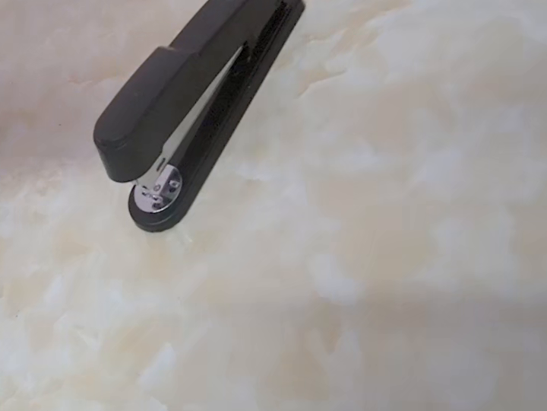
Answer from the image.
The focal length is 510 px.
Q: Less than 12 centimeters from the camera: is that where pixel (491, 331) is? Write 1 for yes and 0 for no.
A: 0
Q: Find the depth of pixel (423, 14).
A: 30 centimeters or so.
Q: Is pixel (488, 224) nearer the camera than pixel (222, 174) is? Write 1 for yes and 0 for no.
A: 1
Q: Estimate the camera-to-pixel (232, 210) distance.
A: Somewhere near 27 centimeters.
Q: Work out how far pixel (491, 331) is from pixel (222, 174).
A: That's roughly 14 centimeters.
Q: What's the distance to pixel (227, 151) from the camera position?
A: 29 centimeters.
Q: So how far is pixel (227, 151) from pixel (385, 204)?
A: Best guess: 8 centimeters.
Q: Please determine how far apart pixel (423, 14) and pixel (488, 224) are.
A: I'd say 11 centimeters.
